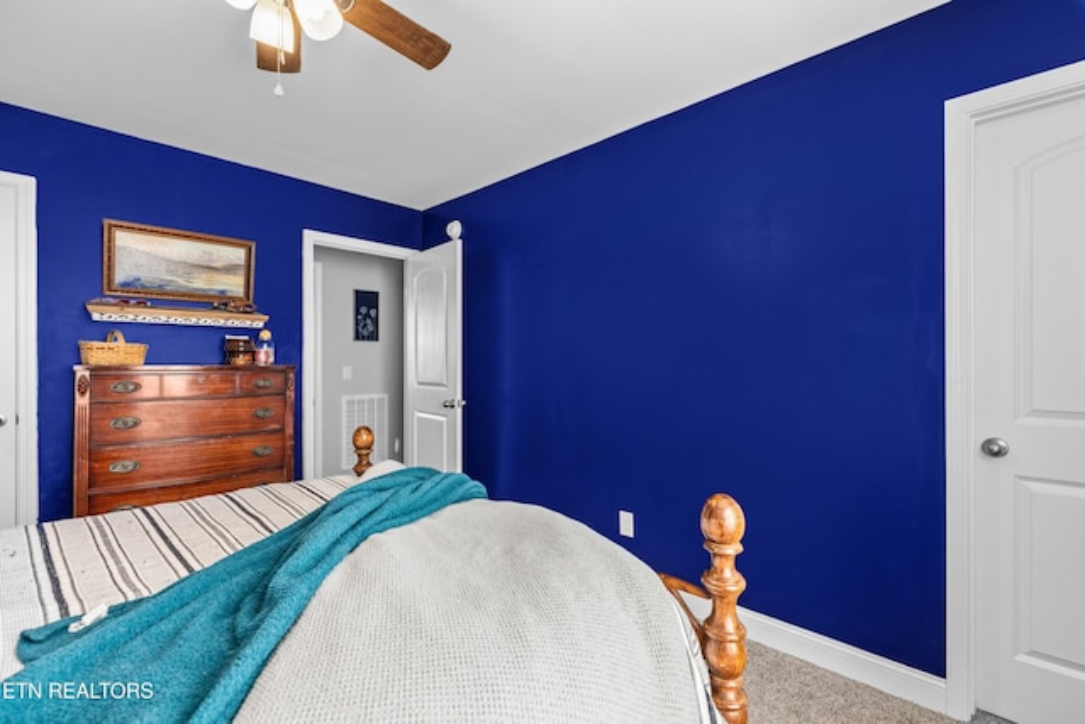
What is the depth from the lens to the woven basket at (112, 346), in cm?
261.3
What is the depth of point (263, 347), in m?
3.227
